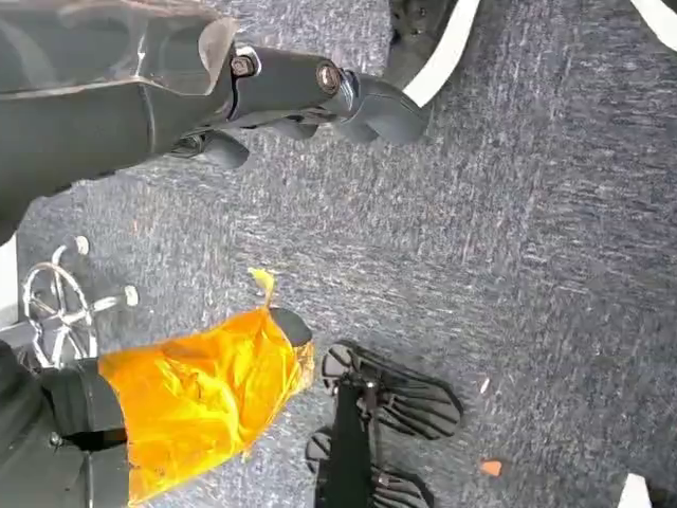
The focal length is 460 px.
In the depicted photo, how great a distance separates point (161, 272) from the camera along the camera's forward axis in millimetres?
975

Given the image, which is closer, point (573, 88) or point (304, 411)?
point (573, 88)

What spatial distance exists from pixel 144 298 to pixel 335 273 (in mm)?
521

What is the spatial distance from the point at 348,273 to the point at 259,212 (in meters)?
0.204

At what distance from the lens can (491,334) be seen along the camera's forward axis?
651 millimetres

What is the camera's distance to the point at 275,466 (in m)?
0.911

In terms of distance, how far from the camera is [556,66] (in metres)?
0.558

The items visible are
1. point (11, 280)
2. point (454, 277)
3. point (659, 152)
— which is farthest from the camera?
point (11, 280)

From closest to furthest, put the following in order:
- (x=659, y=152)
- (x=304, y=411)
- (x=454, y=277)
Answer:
(x=659, y=152) < (x=454, y=277) < (x=304, y=411)

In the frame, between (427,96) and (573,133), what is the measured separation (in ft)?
0.587

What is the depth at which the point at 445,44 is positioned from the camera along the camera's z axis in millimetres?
538

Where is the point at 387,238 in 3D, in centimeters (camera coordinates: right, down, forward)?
(7.4, -2.3, 70.3)

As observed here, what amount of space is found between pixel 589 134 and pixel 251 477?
2.887 ft

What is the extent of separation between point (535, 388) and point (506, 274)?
0.532ft

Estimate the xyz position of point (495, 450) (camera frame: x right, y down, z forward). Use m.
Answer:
(0.229, 0.288, 0.678)

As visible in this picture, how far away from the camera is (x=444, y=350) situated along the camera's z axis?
689 mm

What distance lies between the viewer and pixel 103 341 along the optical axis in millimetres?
1137

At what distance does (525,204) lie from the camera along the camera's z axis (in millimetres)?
601

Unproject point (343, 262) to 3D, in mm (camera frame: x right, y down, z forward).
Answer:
(6, 15, 746)

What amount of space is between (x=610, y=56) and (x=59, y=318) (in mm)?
1271

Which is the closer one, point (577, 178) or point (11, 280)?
point (577, 178)

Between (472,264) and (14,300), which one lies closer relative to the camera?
(472,264)

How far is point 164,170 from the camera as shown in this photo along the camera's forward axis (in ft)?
3.008
